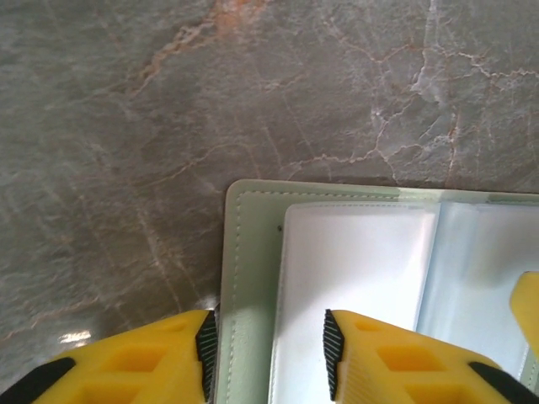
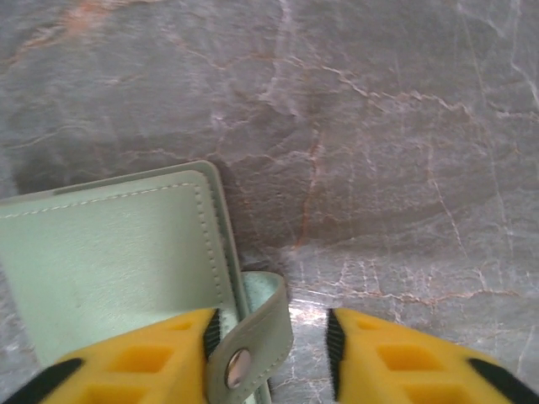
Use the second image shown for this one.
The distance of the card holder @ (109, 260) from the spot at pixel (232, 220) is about 0.045 m.
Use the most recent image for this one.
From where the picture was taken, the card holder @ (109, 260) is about 0.113 m away.
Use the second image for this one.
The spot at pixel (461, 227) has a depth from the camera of 0.114 m.
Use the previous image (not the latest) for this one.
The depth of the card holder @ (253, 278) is 0.103 m.
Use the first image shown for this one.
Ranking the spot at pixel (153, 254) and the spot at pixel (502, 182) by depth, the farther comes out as the spot at pixel (502, 182).
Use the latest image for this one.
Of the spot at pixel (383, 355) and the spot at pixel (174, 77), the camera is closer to the spot at pixel (383, 355).
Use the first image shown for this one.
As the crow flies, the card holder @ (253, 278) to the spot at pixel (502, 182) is 0.107 m.
